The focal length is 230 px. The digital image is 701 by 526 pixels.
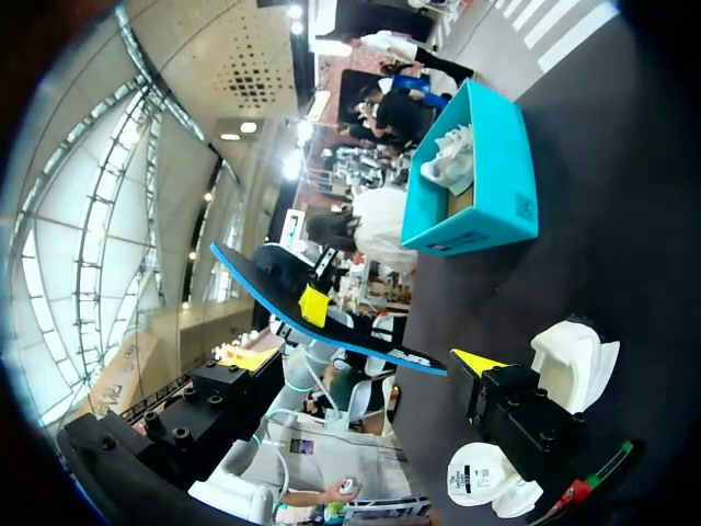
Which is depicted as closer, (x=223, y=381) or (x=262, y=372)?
(x=223, y=381)

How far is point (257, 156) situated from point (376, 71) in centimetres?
390.0

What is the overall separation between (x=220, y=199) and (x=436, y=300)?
6.466m

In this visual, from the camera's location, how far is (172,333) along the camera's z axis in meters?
3.918

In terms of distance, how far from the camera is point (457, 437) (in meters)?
0.372

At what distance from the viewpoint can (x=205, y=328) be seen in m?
4.988

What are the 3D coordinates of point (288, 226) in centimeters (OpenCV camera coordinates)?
(-225.3, -126.0, 638.2)

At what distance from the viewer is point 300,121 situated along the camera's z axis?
16.353ft

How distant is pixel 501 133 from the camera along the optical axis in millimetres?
301

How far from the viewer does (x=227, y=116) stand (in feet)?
13.789

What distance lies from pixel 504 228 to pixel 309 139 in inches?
248.33

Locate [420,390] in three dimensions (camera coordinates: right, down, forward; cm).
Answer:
(16.2, 36.3, 61.2)

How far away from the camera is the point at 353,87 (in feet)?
14.257

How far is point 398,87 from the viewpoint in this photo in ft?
7.073

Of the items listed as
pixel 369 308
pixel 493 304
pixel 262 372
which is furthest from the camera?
pixel 369 308

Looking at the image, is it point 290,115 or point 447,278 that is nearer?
point 447,278

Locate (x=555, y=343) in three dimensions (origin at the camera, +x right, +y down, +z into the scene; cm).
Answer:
(17.1, 6.7, 14.8)

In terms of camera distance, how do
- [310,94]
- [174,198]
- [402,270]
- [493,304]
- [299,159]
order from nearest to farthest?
[493,304] → [402,270] → [174,198] → [310,94] → [299,159]

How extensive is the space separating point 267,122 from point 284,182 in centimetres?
185.8

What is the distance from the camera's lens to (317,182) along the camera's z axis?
19.571 ft

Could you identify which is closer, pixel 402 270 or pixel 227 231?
pixel 402 270

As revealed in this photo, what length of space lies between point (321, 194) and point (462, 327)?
6198 mm

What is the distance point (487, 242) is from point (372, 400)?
1697mm
